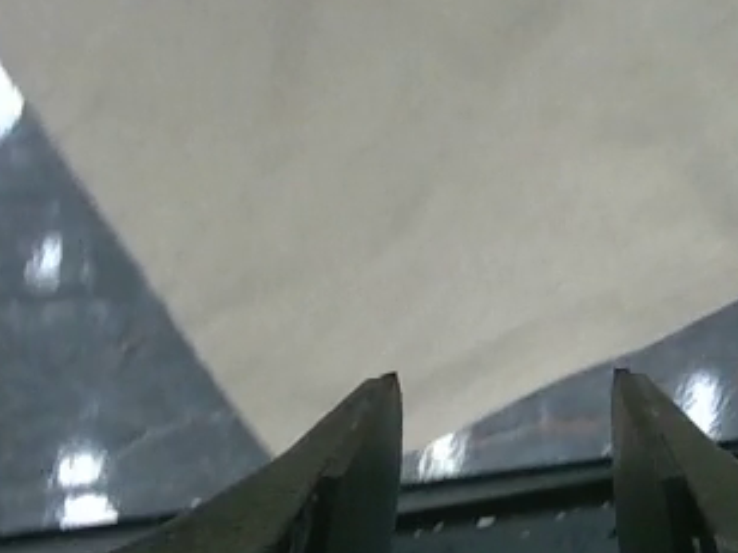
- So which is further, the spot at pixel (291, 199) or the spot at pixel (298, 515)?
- the spot at pixel (291, 199)
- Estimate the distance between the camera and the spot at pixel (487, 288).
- Depth: 29.4 cm.
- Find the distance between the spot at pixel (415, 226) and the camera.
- 28.0 cm, roughly.
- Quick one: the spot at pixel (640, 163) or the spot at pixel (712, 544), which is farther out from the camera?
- I think the spot at pixel (640, 163).
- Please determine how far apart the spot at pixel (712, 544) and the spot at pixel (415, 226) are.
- Around 20.4 cm, point to point.
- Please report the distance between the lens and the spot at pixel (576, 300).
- Approximately 30.1 cm.
